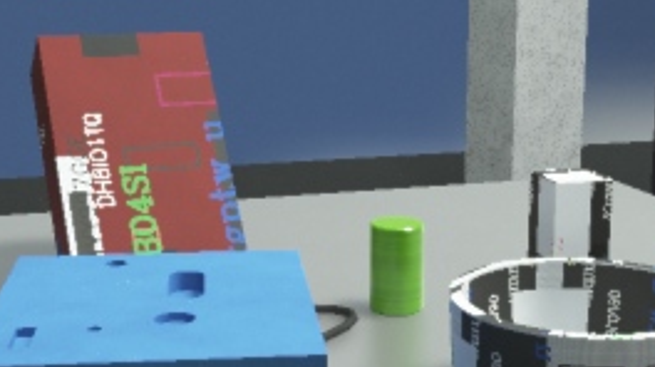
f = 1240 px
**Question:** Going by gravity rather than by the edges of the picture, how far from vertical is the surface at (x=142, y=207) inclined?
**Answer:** ~37 degrees

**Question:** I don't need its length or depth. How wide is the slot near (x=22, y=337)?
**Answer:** ~0.7 cm

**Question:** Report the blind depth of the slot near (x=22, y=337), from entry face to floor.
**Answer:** ~0.3 cm

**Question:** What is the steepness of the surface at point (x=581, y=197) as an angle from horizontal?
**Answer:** ~90 degrees

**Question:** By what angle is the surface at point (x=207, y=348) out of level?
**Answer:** ~2 degrees

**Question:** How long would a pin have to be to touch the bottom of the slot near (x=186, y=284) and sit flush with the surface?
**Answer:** ~0.8 cm

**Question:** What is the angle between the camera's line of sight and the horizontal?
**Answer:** ~12 degrees

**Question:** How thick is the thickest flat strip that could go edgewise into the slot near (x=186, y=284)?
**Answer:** ~1.5 cm

